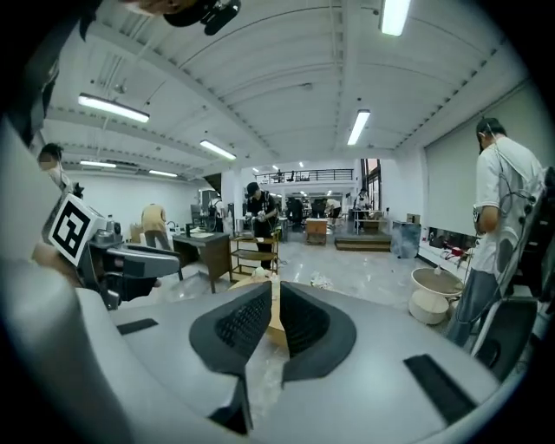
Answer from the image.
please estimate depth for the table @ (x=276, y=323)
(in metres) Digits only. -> 0.652
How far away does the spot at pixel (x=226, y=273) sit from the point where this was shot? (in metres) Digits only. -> 1.987
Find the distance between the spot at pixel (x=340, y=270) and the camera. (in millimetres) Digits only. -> 2088
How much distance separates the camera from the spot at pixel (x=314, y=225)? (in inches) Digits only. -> 140.3
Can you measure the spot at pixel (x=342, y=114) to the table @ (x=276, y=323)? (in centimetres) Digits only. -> 293.9
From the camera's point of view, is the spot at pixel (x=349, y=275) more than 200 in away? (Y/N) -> N
